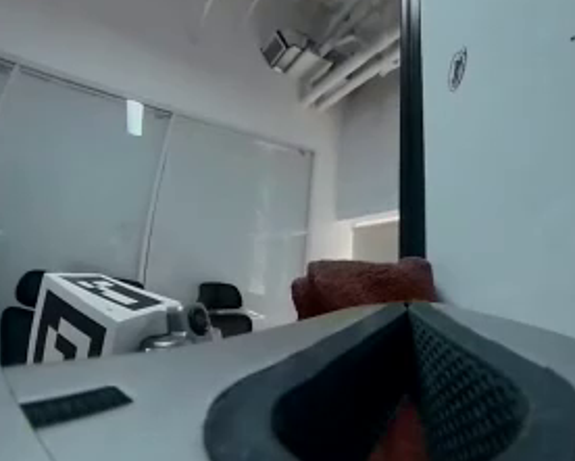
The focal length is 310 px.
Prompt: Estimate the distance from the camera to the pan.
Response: no pan in view

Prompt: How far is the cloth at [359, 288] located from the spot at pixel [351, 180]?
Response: approx. 2.56 metres

